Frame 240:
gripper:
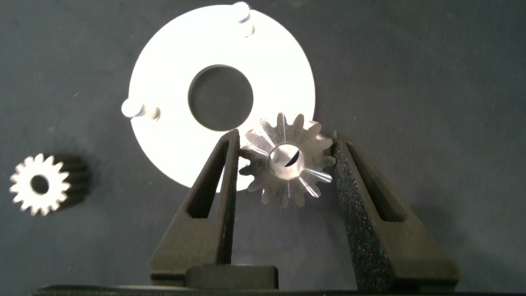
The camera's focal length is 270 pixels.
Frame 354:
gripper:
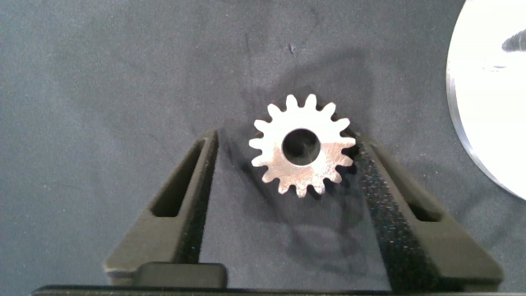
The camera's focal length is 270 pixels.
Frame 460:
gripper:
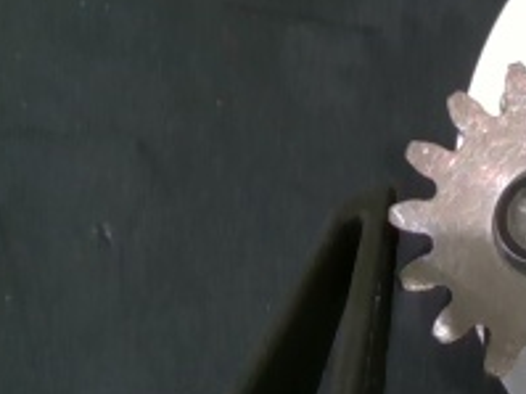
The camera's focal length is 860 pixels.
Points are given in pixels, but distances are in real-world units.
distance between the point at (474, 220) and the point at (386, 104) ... 61 millimetres
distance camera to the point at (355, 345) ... 90 millimetres
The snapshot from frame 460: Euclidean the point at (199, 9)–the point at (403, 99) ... 42 millimetres
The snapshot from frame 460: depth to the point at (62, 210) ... 180 millimetres
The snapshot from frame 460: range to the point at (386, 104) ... 163 millimetres
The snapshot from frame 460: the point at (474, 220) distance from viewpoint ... 105 millimetres
